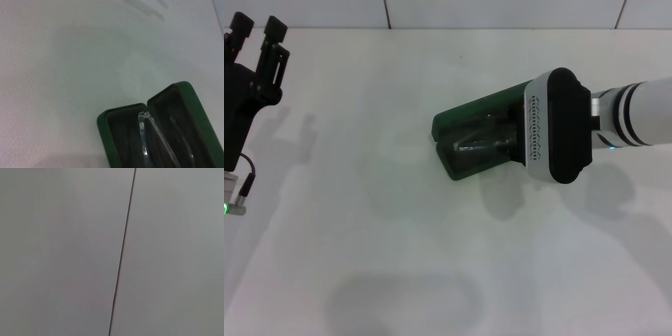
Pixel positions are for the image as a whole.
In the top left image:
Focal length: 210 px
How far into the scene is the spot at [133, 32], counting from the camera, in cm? 32.8 cm
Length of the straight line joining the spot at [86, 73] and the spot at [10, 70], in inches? 3.1 in
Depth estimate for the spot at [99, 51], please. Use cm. 27.0 cm
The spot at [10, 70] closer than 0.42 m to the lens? yes
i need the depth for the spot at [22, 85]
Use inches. 7.8 in
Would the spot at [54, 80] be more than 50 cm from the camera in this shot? no
